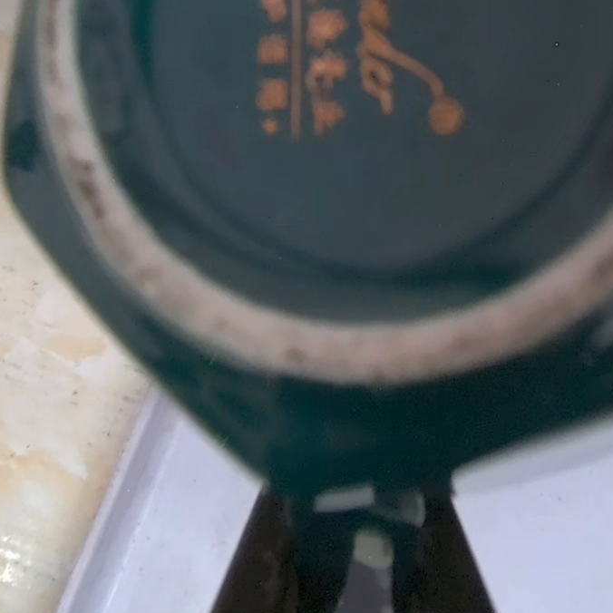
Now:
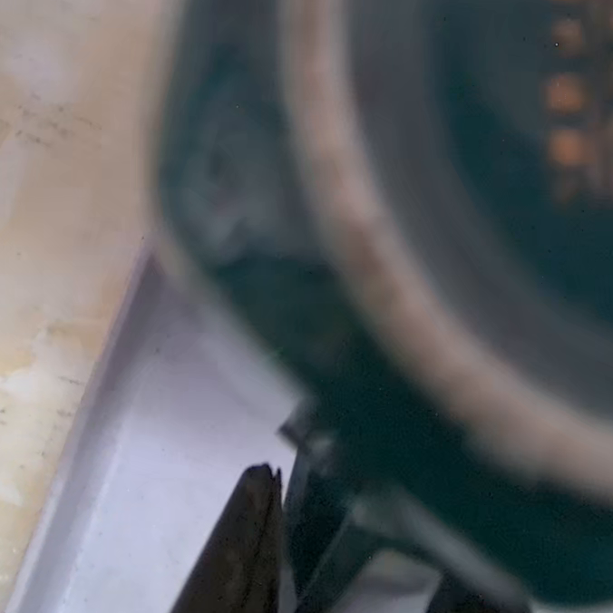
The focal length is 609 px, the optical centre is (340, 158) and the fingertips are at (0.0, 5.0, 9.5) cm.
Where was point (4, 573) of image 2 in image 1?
[70, 538]
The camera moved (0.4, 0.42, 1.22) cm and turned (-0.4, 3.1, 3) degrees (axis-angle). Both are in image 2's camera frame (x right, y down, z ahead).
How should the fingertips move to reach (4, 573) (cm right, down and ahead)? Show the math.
Match in image 1: (70, 538)
Lens distortion: small
Without the rotation = (70, 538) rotated by (0.4, -3.1, -3) degrees = (52, 556)
Parallax in x = 52 - 4 = 48 px
Pixels from centre = 52 - 340 = -288 px
Depth = (focal length · move right - pixels from centre · move ahead) / parallax = (609 · 0.4 - (-288) · 1.22) / 48 = (243.6 - (-351.36)) / 48 = 594.96 / 48 = 12.4 cm
Right of the camera ≈ -6.9 cm
Down from the camera ≈ 8.0 cm
Offset = (right, down, depth) - fingertips = (-6.9, 8.0, 12.4) - (0.0, 5.0, 9.5) = (-6.9, 3.0, 2.9) cm
Between the fingers? no
